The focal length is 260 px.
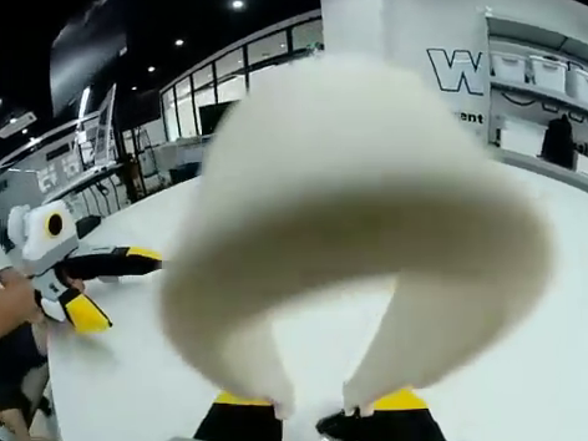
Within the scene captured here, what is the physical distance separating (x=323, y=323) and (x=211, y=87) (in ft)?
17.39

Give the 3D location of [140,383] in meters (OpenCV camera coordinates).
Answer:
(-0.121, 0.115, 0.146)

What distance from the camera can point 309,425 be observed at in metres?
0.12

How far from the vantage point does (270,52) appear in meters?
3.46

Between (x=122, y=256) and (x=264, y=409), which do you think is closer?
(x=264, y=409)

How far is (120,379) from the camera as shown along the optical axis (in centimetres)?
14.7

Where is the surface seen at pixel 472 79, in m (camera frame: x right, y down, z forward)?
(1.594, -1.420, 1.786)

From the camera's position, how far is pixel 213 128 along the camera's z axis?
2.71 m

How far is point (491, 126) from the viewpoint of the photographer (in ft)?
5.14

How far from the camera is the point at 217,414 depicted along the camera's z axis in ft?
0.21

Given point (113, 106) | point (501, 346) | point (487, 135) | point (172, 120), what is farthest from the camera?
point (172, 120)

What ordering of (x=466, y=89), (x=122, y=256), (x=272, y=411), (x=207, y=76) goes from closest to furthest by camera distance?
(x=272, y=411), (x=122, y=256), (x=466, y=89), (x=207, y=76)

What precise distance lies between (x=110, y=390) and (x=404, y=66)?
2.94m

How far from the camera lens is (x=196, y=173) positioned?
253.5cm

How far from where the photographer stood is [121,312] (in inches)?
8.86

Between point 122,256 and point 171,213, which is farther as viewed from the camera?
point 171,213

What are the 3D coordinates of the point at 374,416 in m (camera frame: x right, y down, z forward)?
(0.025, 0.062, 0.064)

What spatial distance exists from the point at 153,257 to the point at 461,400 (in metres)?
0.31

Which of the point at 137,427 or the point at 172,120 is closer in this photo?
the point at 137,427

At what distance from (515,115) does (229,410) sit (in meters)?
2.77

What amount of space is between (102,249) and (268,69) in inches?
162.20

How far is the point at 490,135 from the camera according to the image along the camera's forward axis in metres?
1.59

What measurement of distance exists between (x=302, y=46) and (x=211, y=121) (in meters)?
1.75
